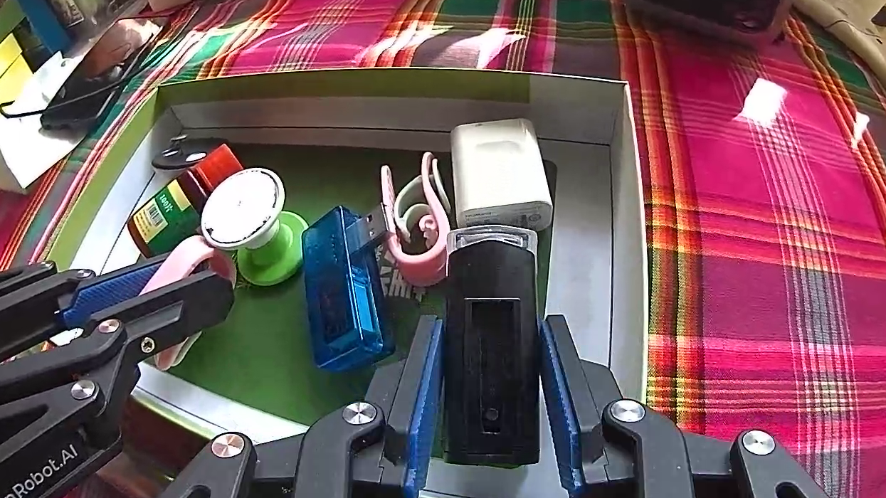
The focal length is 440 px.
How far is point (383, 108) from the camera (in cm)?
17.9
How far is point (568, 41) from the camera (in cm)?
23.6
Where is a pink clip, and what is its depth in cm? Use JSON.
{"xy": [424, 269], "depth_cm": 14.0}
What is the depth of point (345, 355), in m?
0.122
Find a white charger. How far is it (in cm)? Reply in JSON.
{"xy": [499, 170], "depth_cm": 15.1}
